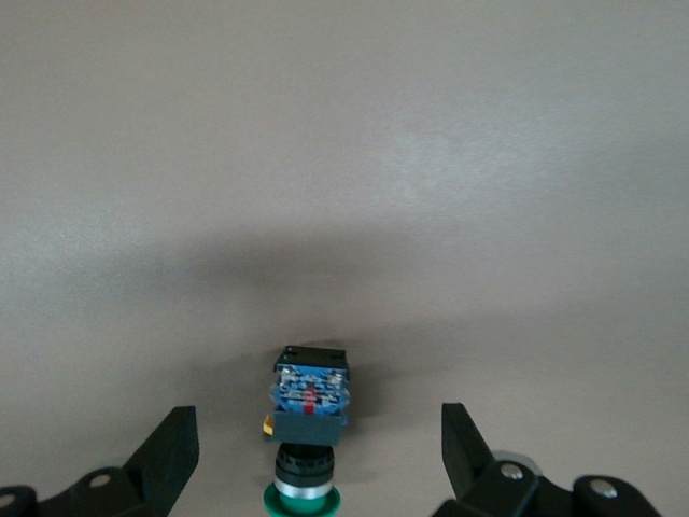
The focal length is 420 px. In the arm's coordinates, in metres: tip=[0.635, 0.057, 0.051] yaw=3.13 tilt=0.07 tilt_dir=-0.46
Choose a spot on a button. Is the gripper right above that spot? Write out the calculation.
Button: pixel (310, 400)
Spot straight below the gripper: (327, 380)
Offset right in the picture ~ -0.008 m
Offset up in the picture ~ -0.009 m
Picture right, in the arm's axes = (cos(yaw), sin(yaw)) = (cos(3.13), sin(3.13)) = (-1.000, 0.012)
Picture up, in the arm's axes = (-sin(yaw), cos(yaw)) = (-0.012, -1.000)
Move = offset right * picture right + offset up * picture up = -0.008 * (-1.000, 0.012) + (-0.009) * (-0.012, -1.000) = (0.008, 0.009) m
New position = tip + move = (0.635, 0.057) + (0.008, 0.009) = (0.643, 0.066) m
Distance to move = sqrt(0.008**2 + 0.009**2) = 0.012 m
Lined up (within 0.02 m)? 0.012 < 0.02, so yes
